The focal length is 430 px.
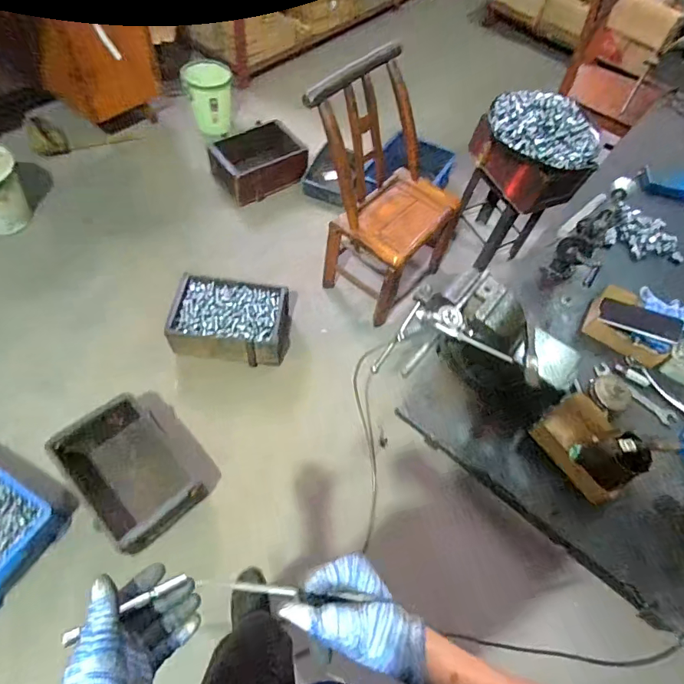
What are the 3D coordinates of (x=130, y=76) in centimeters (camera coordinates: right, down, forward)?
(-90.7, -114.1, 185.8)

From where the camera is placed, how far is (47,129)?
1928 millimetres

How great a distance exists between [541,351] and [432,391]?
21.7 centimetres

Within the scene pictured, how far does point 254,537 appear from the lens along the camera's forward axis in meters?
1.283

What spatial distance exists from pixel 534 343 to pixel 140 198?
1762mm

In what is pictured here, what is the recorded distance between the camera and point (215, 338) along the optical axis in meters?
1.422

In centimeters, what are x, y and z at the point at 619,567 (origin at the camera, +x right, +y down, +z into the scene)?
(47.1, 38.2, 73.4)

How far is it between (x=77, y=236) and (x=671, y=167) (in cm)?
226.7

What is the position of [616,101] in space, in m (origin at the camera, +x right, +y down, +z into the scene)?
(1.379, -1.206, 2.171)

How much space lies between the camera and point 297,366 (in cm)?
152.2

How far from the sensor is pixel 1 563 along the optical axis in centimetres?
106.7

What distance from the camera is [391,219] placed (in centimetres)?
146.3

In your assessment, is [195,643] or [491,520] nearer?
[195,643]

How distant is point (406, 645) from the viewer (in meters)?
0.343

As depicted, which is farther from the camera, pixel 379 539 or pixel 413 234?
pixel 413 234

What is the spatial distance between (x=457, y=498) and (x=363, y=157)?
110.5 cm

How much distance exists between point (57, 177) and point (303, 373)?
135.3cm

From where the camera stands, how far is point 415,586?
1.235 m

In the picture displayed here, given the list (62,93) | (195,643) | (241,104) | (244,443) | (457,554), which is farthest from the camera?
(241,104)

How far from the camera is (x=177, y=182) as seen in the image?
6.430ft

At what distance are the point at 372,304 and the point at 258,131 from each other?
92.2 cm

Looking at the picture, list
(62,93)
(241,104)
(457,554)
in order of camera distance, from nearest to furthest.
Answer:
(457,554)
(62,93)
(241,104)

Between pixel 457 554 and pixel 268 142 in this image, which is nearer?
pixel 457 554
